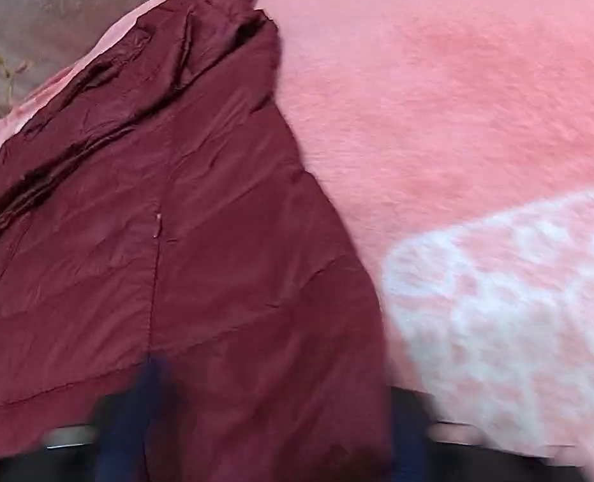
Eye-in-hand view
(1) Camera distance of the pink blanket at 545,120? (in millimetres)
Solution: Maybe 137 mm.
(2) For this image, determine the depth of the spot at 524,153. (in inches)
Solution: I'd say 5.3 in.
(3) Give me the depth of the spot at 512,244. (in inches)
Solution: Roughly 4.7 in.
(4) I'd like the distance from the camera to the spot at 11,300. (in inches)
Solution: Roughly 8.3 in.
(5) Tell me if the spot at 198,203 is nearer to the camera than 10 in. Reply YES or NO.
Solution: YES
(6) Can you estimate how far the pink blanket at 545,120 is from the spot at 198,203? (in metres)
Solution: 0.164 m
